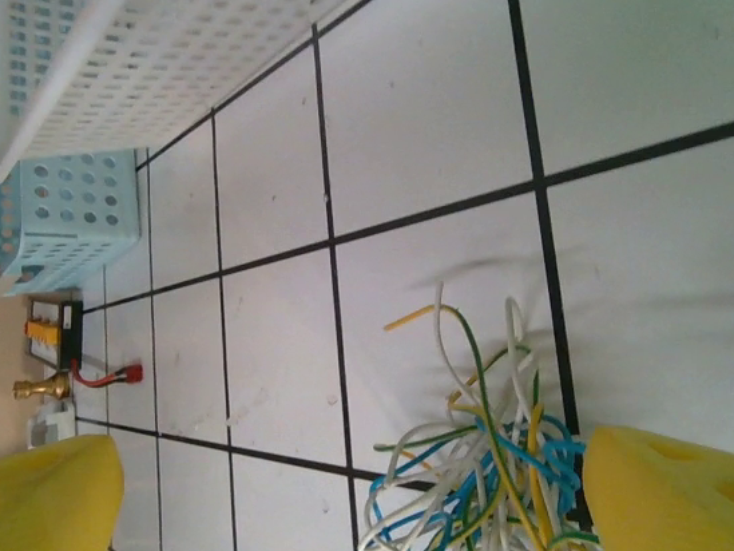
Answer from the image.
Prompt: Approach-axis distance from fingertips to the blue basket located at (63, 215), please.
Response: 27.0 centimeters

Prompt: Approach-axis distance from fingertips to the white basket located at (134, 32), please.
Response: 14.6 centimeters

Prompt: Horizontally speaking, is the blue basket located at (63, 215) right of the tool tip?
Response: no

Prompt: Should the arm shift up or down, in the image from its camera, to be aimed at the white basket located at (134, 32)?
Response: up

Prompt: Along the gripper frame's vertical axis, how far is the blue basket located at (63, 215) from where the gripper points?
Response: 5.9 centimeters down

